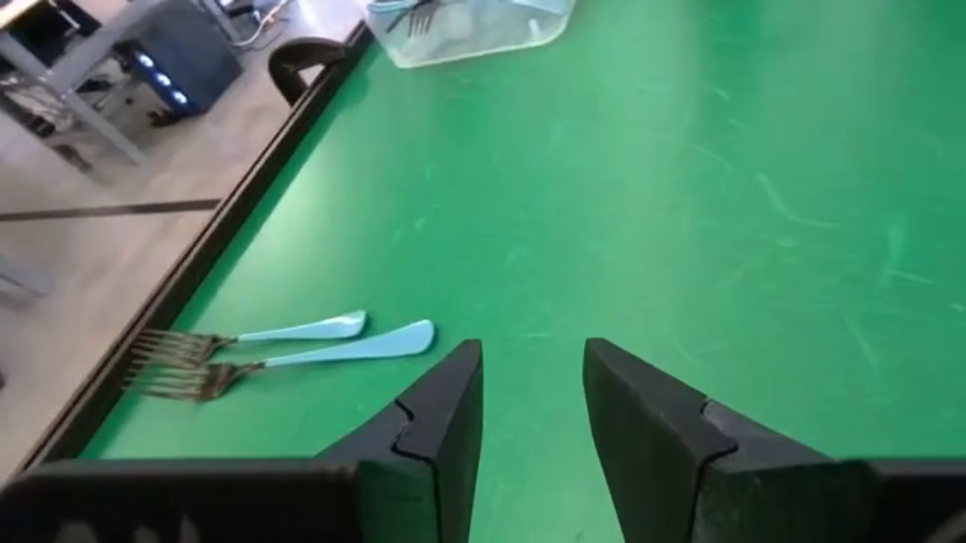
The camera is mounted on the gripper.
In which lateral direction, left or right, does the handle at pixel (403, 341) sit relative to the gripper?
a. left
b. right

a

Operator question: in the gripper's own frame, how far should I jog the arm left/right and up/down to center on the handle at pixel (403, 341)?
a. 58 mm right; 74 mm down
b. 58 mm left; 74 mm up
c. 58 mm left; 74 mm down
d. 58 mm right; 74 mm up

c

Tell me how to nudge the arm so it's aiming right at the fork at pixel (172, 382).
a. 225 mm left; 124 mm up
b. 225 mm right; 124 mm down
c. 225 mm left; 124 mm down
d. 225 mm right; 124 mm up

c

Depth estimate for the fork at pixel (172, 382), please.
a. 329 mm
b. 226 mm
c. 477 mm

a

